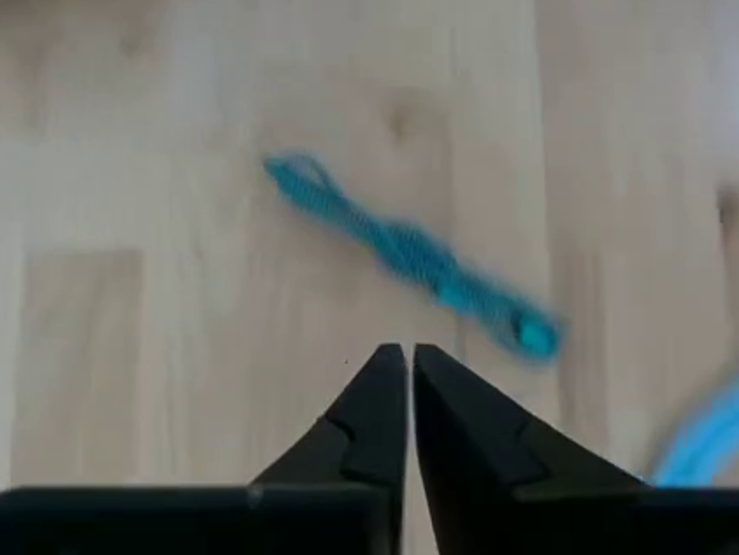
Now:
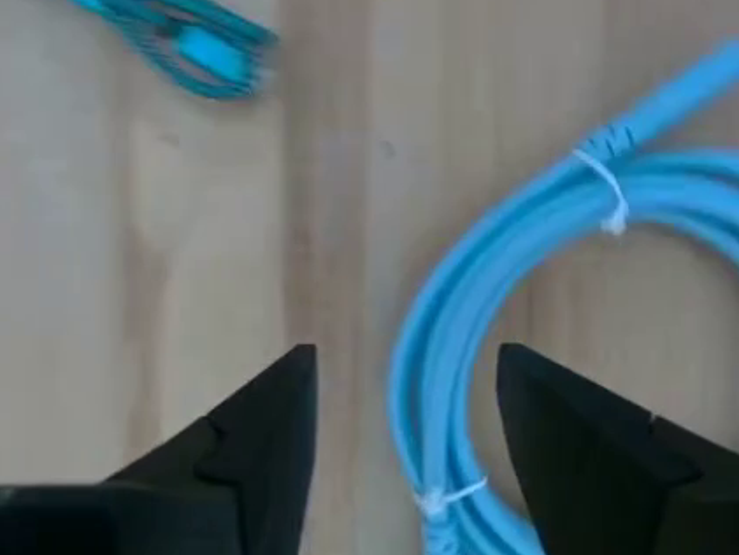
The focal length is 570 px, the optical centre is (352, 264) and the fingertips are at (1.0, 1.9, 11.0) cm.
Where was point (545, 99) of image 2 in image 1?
[709, 353]
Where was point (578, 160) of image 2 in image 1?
out of view
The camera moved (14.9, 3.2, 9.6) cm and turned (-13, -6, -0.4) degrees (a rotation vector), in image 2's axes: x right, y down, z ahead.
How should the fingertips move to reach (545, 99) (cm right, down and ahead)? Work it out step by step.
In image 1: (709, 353)
Lens distortion: small
Without the rotation = (709, 353) rotated by (13, 6, 0.4) degrees = (794, 227)
Parallax in x = 794 - 545 = 249 px
Pixels from centre = 794 - 352 = 442 px
Depth = (focal length * move right - pixels from centre * move ahead) / parallax = (570 * 14.9 - 442 * 9.6) / 249 = (8493 - 4243.2) / 249 = 4249.8 / 249 = 17.1 cm
Right of the camera = (x - centre x) * depth / focal length = (545 - 352) * 17.1 / 570 = 5.8 cm
Down from the camera = (y - centre y) * depth / focal length = (99 - 264) * 17.1 / 570 = -5.0 cm
From the fingertips = (right, down, depth) - fingertips = (5.8, -5.0, 17.1) - (1.0, 1.9, 11.0) = (4.8, -6.9, 6.1) cm
Between the fingers? no
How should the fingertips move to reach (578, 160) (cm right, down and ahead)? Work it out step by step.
In image 1: out of view, so can't triangulate
Estimated depth ≈ 15.3 cm
Right of the camera = (x - centre x) * depth / focal length = (578 - 352) * 15.3 / 570 = 6.1 cm
Down from the camera = (y - centre y) * depth / focal length = (160 - 264) * 15.3 / 570 = -2.8 cm
From the fingertips = (right, down, depth) - fingertips = (6.1, -2.8, 15.3) - (1.0, 1.9, 11.0) = (5.1, -4.7, 4.3) cm
Between the fingers? no
